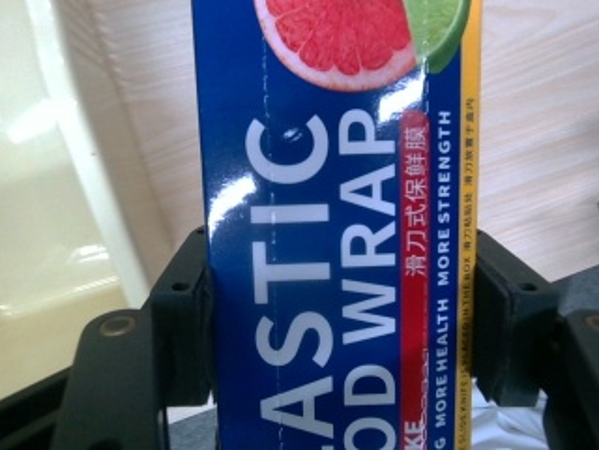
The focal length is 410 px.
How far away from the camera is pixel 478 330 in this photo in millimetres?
83

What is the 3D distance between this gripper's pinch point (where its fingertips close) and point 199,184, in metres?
0.214

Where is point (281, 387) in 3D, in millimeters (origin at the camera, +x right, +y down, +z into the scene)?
(-4, 33, 82)

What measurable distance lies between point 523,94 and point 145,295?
0.340m

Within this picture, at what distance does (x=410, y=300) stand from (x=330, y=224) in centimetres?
2.2

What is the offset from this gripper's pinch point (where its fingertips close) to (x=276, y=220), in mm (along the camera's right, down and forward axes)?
(-13, -8, -35)

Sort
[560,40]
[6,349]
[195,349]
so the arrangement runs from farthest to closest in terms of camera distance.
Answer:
[560,40]
[6,349]
[195,349]

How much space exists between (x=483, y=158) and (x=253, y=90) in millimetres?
325

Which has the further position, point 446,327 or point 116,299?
point 116,299

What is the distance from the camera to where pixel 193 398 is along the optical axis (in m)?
0.075

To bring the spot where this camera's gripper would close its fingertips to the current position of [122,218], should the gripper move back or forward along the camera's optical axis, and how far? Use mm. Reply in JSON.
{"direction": "forward", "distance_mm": 40}

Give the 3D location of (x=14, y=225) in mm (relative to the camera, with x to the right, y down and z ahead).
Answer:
(-204, 1, 286)

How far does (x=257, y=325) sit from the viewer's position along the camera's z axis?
81 mm

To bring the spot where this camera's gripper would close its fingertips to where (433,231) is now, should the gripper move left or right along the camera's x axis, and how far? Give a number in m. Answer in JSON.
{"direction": "right", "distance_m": 0.018}

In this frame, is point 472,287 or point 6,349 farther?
point 6,349

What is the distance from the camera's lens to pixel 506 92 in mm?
341

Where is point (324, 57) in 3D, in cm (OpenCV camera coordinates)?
(0.5, -3.1, 7.5)

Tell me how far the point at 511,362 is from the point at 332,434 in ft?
0.125

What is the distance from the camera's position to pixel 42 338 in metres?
0.285

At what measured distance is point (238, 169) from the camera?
0.077 meters

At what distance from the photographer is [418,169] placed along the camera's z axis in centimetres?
7.8

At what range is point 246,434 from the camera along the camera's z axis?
8.3cm

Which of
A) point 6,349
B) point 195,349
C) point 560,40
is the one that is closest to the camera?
point 195,349

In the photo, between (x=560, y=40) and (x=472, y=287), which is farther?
(x=560, y=40)

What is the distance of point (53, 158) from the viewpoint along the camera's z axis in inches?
11.05

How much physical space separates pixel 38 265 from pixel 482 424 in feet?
1.511
